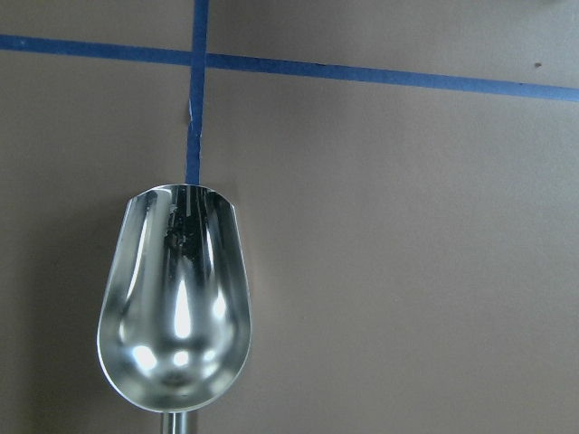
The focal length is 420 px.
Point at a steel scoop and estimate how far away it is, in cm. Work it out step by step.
Pixel: (176, 288)
Opposite edges: (160, 411), (200, 186)
Size in the image = sqrt((200 - 160)^2 + (411 - 186)^2) = 229 px
True size: about 15.3 cm
Distance = focal length * true size / size in the image = 420 * 15.3 / 229 = 28.1 cm
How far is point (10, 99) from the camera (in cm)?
28.7
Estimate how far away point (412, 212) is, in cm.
32.3
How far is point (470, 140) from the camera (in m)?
0.324
